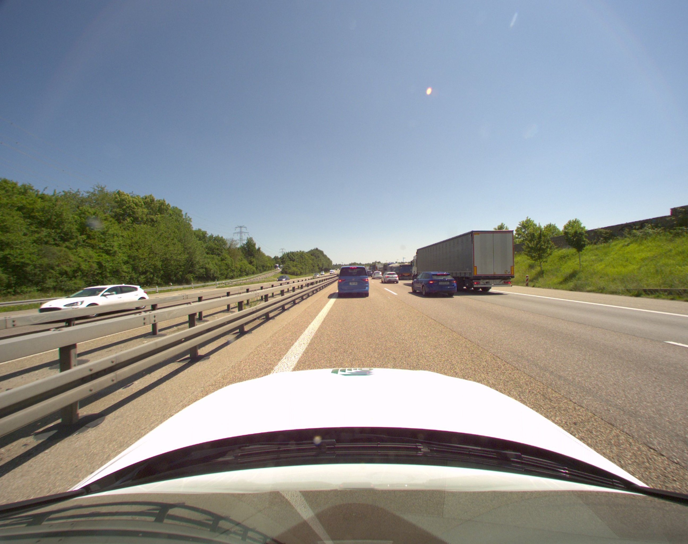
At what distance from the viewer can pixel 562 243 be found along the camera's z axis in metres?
32.6

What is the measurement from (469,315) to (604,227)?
2931 cm

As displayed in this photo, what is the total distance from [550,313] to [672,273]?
1499 cm

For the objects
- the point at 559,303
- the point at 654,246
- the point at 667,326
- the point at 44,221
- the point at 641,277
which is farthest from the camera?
the point at 44,221

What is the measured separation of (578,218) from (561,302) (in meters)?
70.2

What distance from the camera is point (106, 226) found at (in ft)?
118

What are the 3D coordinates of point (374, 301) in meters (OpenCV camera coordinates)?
(1.36, 1.60, 13.55)

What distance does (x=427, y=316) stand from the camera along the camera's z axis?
8.63 metres

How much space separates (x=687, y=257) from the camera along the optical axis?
1630 cm

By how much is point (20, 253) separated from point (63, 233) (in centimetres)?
879

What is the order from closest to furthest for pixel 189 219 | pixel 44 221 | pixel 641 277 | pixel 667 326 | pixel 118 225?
1. pixel 667 326
2. pixel 641 277
3. pixel 44 221
4. pixel 118 225
5. pixel 189 219

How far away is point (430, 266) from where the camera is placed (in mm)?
24594

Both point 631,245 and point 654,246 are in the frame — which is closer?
point 654,246

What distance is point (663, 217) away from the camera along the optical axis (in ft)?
69.6

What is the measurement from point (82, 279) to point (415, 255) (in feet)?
131

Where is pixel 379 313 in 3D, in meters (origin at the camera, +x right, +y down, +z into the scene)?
(1.13, 1.55, 9.34)

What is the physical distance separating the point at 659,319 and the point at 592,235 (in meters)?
27.5

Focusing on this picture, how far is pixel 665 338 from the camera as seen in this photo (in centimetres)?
552

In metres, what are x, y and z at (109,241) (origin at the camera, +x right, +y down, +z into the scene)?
(-33.82, -4.09, 36.42)

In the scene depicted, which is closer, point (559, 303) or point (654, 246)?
point (559, 303)

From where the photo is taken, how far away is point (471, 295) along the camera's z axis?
15538mm

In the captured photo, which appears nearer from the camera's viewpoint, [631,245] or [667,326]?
[667,326]

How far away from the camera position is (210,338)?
4.61 meters
